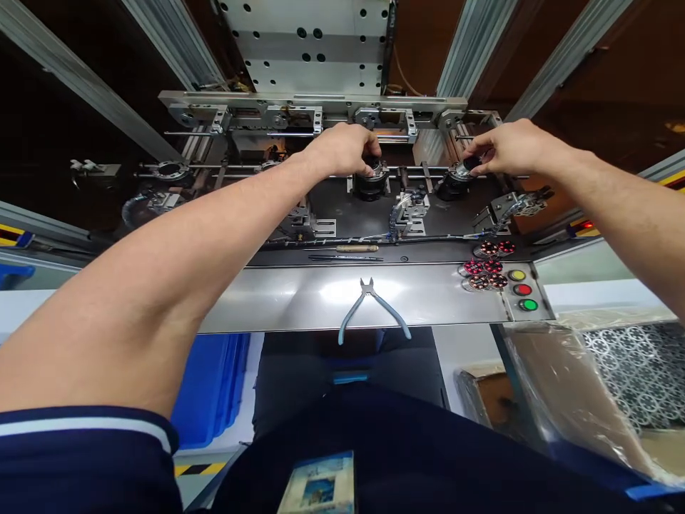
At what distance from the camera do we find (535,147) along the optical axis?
259 millimetres

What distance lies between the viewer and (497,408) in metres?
0.778

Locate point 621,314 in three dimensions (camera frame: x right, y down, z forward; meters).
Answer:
(0.555, 0.153, 0.377)

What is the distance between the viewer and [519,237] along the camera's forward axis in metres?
0.441

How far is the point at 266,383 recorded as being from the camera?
1.928 ft

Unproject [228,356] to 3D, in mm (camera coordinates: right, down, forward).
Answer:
(-430, 503, 900)

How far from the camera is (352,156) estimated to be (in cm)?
30.2

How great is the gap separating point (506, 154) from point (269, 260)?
0.447 meters

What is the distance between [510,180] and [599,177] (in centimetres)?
30.8

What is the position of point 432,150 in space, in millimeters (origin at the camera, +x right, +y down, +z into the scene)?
(417, -644, 985)

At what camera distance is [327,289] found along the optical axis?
681 millimetres

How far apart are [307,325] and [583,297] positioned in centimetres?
101.7

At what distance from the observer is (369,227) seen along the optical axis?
0.475m

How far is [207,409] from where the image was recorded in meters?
0.793

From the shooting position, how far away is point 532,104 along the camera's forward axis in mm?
476

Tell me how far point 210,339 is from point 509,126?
1084 millimetres
